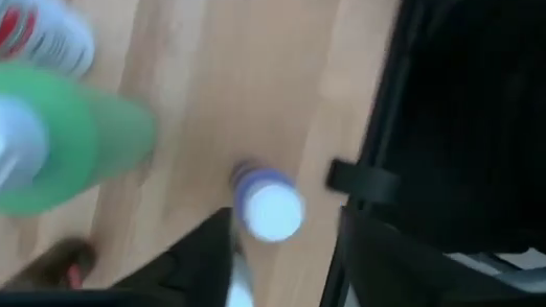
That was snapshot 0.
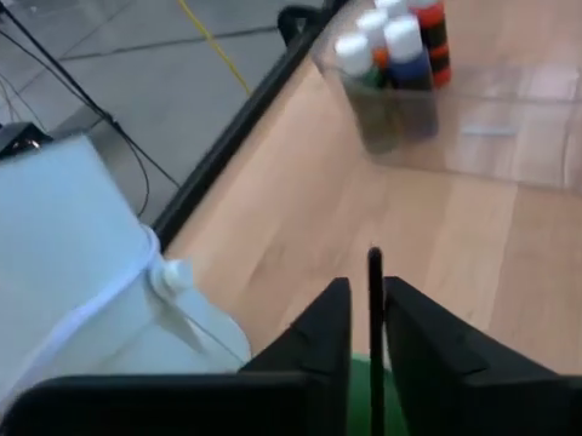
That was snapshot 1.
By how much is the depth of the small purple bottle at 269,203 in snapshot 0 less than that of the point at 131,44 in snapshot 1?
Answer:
142.4 in.
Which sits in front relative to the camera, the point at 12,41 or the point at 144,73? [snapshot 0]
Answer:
The point at 12,41.
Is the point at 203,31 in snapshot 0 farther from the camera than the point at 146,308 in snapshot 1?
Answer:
Yes.
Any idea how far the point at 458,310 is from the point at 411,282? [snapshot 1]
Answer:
1.5 in.
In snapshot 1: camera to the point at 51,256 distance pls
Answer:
6.5 in.
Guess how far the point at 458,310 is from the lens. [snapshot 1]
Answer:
9.6 in.
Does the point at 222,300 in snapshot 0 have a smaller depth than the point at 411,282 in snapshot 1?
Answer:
Yes.
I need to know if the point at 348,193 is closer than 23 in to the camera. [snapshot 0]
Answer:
Yes.
